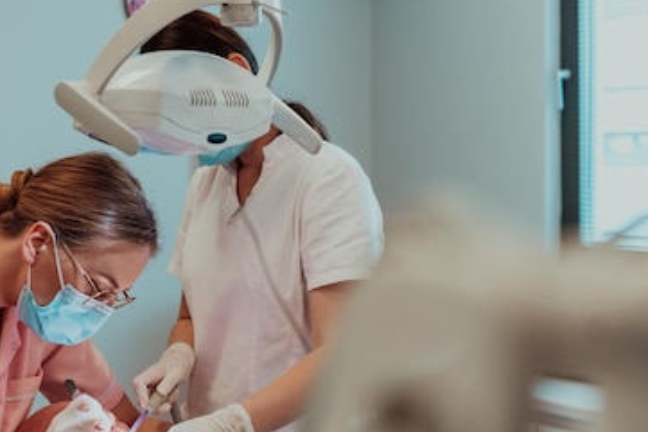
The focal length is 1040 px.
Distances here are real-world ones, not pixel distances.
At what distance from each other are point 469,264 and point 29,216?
1593 mm

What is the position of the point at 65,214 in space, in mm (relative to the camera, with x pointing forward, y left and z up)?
(1750, 434, 3)

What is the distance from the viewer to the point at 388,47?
4286mm

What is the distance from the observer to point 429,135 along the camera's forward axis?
410 centimetres

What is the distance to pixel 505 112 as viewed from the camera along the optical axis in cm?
378

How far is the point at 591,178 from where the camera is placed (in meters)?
3.61

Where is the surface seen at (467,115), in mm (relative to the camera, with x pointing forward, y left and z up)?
(3924, -540, 378)

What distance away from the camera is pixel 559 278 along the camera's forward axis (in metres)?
0.24

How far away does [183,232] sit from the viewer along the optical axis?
213 cm

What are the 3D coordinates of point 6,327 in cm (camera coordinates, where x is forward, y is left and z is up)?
(179, 54, -19)

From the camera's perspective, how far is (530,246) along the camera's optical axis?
0.27m

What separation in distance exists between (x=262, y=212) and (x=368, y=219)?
238mm

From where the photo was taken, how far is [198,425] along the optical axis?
1.70 meters

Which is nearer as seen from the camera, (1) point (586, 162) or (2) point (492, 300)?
(2) point (492, 300)

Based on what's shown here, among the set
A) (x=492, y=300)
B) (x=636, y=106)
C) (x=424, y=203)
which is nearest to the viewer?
(x=492, y=300)

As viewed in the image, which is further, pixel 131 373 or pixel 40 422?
pixel 131 373

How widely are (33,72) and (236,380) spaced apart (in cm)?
182

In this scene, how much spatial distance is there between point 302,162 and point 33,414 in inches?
25.7

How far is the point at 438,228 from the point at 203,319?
5.72 feet

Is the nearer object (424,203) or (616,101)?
(424,203)

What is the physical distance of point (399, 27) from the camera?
4.23 m

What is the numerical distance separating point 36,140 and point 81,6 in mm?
487

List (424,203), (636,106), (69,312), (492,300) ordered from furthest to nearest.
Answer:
(636,106)
(69,312)
(424,203)
(492,300)
